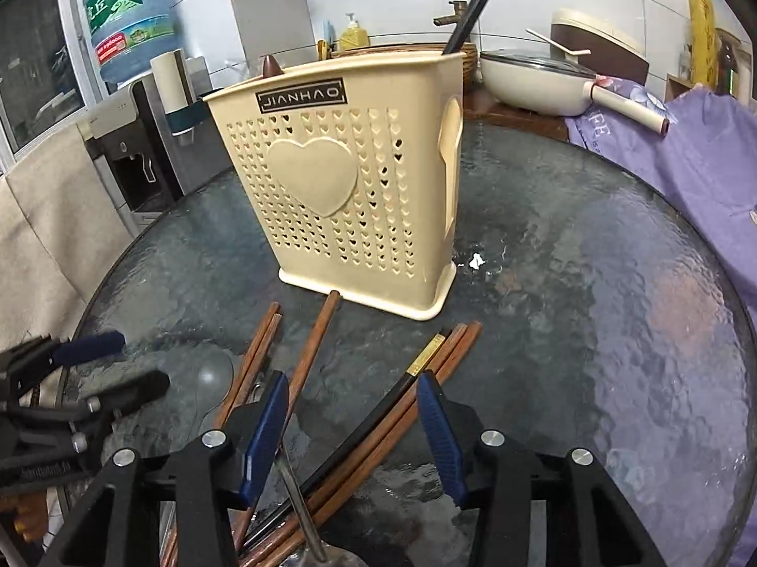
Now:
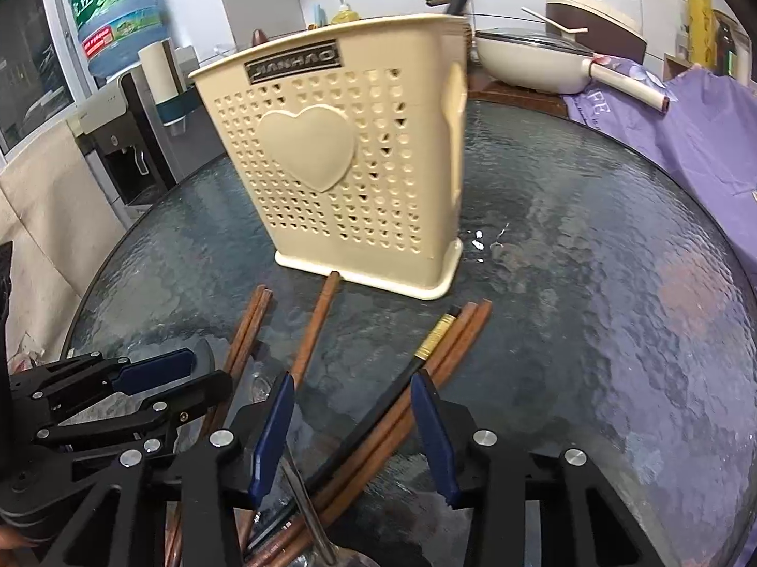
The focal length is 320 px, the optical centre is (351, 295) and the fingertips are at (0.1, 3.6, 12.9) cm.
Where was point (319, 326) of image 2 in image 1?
[318, 340]
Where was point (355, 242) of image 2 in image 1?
[354, 264]
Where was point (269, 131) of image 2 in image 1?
[277, 158]
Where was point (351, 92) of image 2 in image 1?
[354, 128]
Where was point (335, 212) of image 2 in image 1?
[336, 235]
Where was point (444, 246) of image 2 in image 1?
[438, 270]
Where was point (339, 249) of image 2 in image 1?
[339, 270]
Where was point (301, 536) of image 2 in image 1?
[294, 536]
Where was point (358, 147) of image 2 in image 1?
[360, 177]
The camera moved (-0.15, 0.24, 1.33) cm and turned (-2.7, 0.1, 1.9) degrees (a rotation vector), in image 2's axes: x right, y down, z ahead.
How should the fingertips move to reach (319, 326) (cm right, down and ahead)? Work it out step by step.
Match in image 1: (318, 340)
Lens distortion: small
Corrected for the turn = (318, 340) rotated by (2.7, -0.1, -1.9) degrees = (319, 326)
Disparity in x = 319 - 319 = 0 px, too small to triangulate
Depth by eye ≈ 18.8 cm
Right of the camera = (x - centre x) * depth / focal length = (319 - 351) * 18.8 / 320 = -1.9 cm
Down from the camera = (y - centre y) * depth / focal length = (326 - 295) * 18.8 / 320 = 1.8 cm
From the fingertips = (right, down, depth) - fingertips = (-1.9, 1.8, 18.8) - (0.1, 3.6, 12.9) = (-2.0, -1.8, 5.9) cm
Between the fingers? no
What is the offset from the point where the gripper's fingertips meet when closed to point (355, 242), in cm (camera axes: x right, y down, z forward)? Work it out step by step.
Match in image 1: (354, 264)
Lens distortion: small
Corrected for the turn = (354, 264) rotated by (2.7, -0.1, -1.9) degrees = (352, 249)
Disparity in y = 249 - 242 = 7 px, too small to triangulate
Depth by eye ≈ 18.8 cm
Right of the camera = (x - centre x) * depth / focal length = (355 - 351) * 18.8 / 320 = 0.2 cm
Down from the camera = (y - centre y) * depth / focal length = (242 - 295) * 18.8 / 320 = -3.1 cm
From the fingertips = (right, down, depth) - fingertips = (0.2, -3.1, 18.8) - (0.1, 3.6, 12.9) = (0.1, -6.7, 5.9) cm
Between the fingers? no
